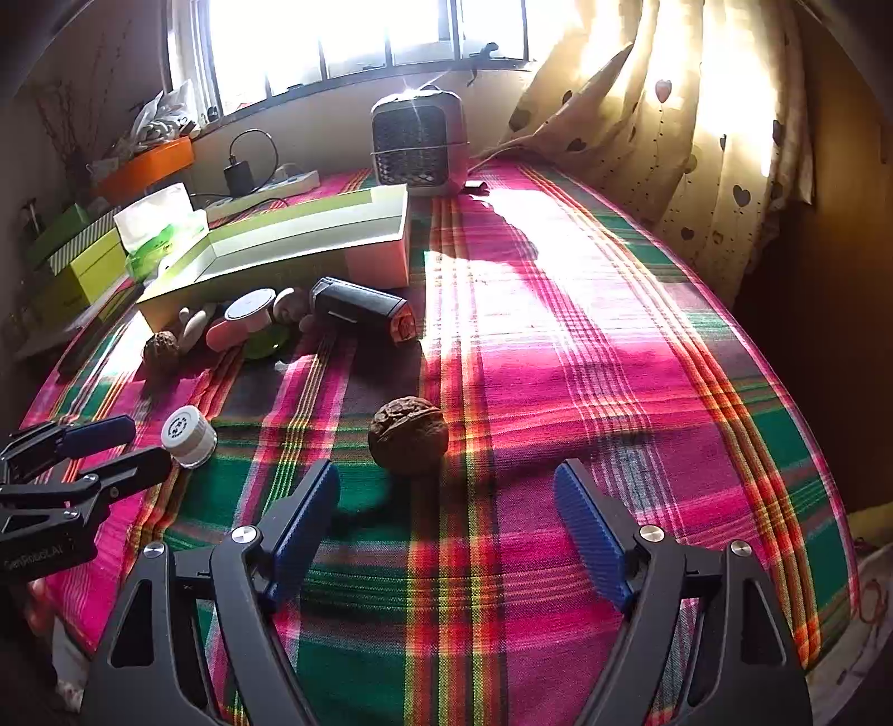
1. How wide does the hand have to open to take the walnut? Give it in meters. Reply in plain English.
The true width of the walnut is 0.029 m.
